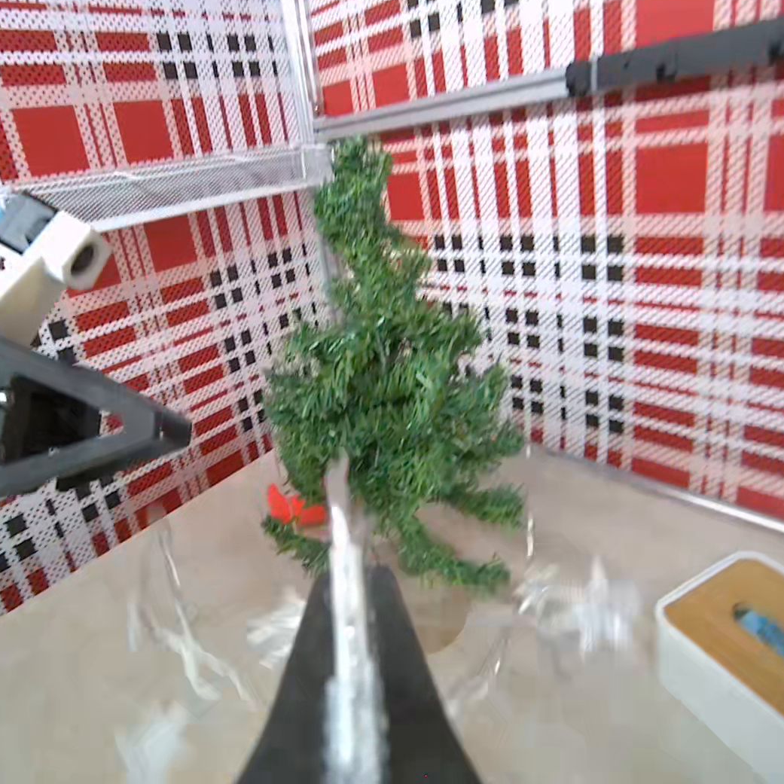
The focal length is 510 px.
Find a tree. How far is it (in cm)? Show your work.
Position in the image: (376, 393)
Edge pixels: (275, 441), (479, 332)
Size in the image = √((479 - 275)² + (441 - 332)²) = 231 px
True size ≈ 17.4 cm
Depth = focal length × true size / size in the image = 510 × 17.4 / 231 = 38.4 cm
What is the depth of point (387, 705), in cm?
6.4
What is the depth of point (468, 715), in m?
0.409
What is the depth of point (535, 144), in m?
0.630
